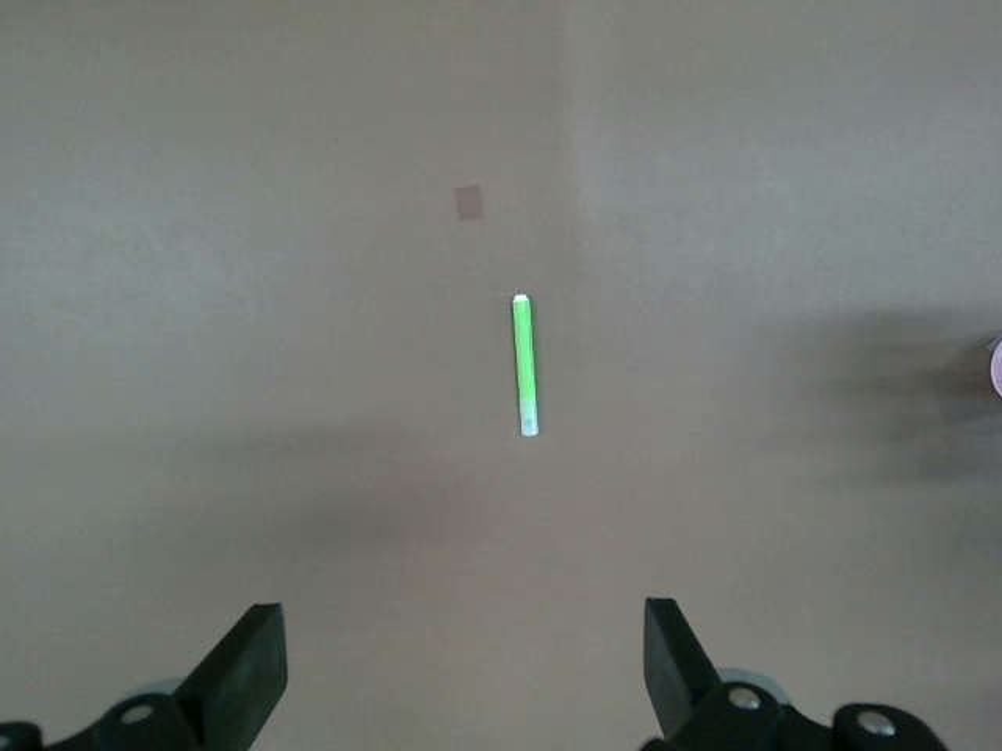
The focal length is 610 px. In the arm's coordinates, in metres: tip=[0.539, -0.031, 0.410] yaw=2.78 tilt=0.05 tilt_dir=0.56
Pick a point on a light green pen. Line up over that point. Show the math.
Light green pen: pixel (520, 304)
Spot straight below the gripper: (508, 391)
Offset right in the image ≈ 0.013 m
Offset up in the image ≈ 0.083 m
Image right, in the arm's axes = (cos(yaw), sin(yaw)) = (cos(2.78), sin(2.78)) = (-0.935, 0.354)
Image up, in the arm's axes = (-sin(yaw), cos(yaw)) = (-0.354, -0.935)
Move = offset right * image right + offset up * image up = 0.013 * (-0.935, 0.354) + 0.083 * (-0.354, -0.935) = (-0.042, -0.073) m
New position = tip + move = (0.539, -0.031) + (-0.042, -0.073) = (0.497, -0.104) m
Length of the move = sqrt((-0.042)^2 + (-0.073)^2) = 0.084 m
Lined up before moving (within 0.02 m)? 0.084 >= 0.02, so no
